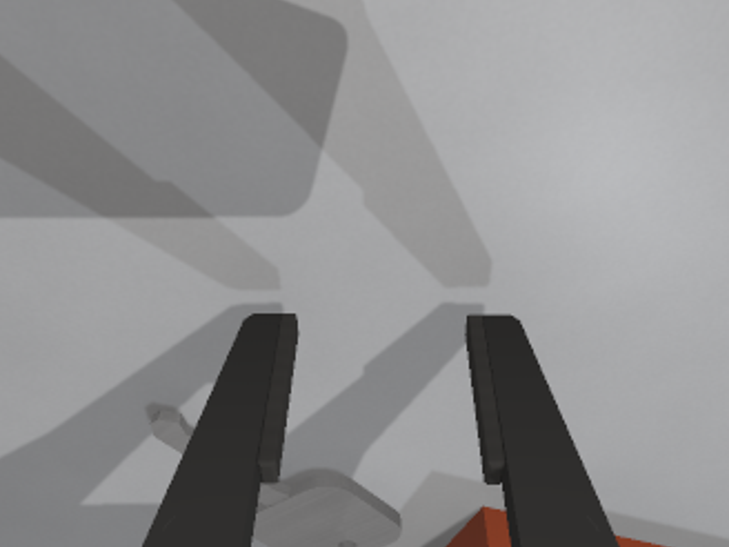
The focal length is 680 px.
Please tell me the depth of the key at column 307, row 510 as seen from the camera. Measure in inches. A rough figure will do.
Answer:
6
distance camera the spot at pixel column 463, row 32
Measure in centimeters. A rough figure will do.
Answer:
8
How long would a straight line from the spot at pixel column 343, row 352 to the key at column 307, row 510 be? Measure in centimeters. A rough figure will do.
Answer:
4
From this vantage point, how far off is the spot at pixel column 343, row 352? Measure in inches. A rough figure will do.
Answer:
5
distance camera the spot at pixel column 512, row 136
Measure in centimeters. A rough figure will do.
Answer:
9
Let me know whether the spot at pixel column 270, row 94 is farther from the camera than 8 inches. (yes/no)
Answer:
no
